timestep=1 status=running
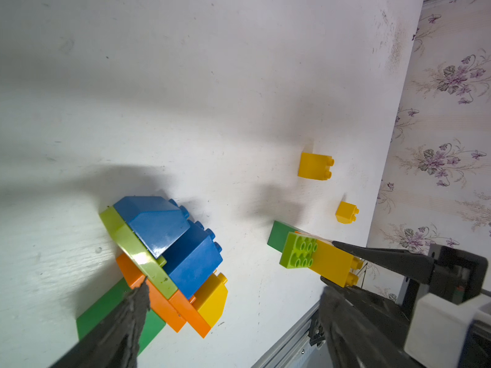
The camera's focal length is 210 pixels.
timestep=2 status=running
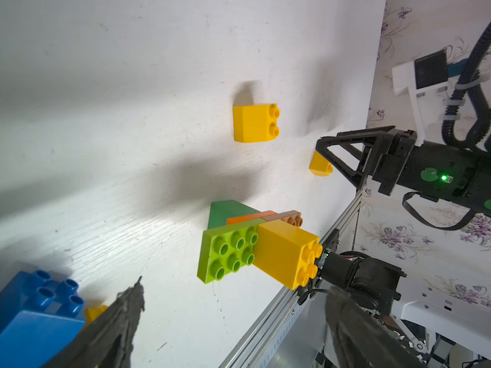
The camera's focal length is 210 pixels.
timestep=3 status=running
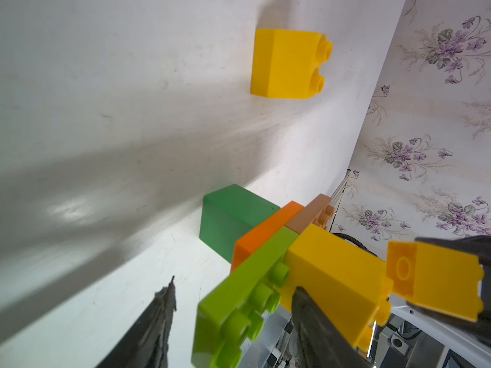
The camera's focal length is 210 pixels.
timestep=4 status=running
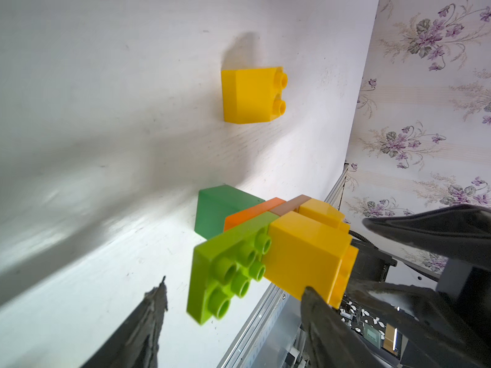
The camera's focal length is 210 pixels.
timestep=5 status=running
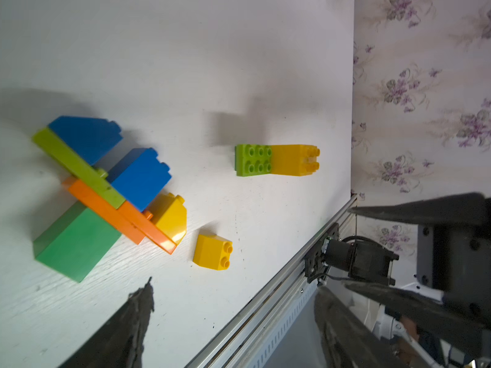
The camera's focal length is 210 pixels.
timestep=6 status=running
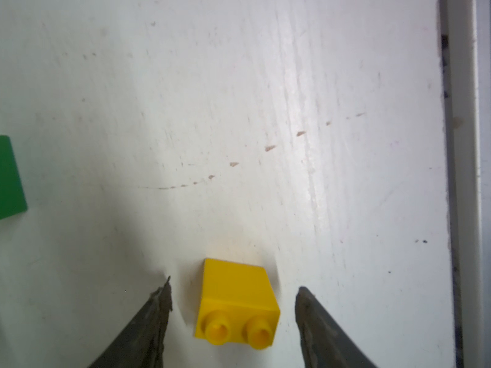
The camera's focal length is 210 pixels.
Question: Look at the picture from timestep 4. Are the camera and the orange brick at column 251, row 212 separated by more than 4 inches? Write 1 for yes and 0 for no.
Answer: 1

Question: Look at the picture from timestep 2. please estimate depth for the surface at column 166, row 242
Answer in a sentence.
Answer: From where the picture was taken, the surface at column 166, row 242 is about 6.8 inches away.

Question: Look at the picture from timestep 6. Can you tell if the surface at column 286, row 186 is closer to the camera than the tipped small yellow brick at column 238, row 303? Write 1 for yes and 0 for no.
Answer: 0

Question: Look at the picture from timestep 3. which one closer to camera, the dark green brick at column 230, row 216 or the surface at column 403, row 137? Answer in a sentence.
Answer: Measured from the camera, the closer of the dark green brick at column 230, row 216 and the surface at column 403, row 137 is the dark green brick at column 230, row 216.

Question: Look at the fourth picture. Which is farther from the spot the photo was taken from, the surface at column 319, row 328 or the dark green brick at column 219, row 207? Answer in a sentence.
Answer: In terms of distance to the camera, between the surface at column 319, row 328 and the dark green brick at column 219, row 207 the larger belongs to the dark green brick at column 219, row 207.

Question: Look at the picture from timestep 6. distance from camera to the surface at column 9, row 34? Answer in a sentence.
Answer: The estimated depth of the surface at column 9, row 34 from the camera is 3.0 inches.

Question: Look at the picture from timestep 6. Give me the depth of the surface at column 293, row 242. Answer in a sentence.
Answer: The camera is separated from the surface at column 293, row 242 by 4.3 inches.

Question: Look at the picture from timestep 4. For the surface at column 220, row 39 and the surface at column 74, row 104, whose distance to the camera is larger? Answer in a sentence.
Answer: In terms of distance to the camera, between the surface at column 220, row 39 and the surface at column 74, row 104 the larger belongs to the surface at column 220, row 39.

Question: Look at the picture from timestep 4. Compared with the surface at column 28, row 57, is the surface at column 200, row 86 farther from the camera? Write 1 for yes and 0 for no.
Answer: 1

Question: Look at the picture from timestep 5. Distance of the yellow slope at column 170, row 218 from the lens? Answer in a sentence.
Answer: The scene depth at the yellow slope at column 170, row 218 is 7.1 inches.

